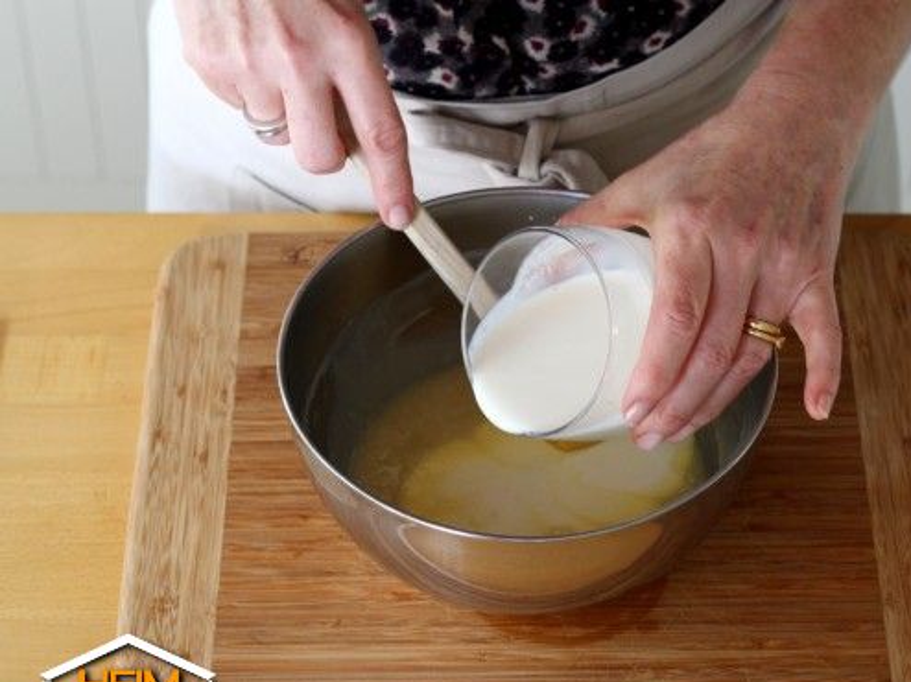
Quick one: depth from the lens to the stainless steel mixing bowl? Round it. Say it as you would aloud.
One hundred thirty-three centimetres
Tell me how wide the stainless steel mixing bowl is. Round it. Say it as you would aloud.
Twenty-two centimetres
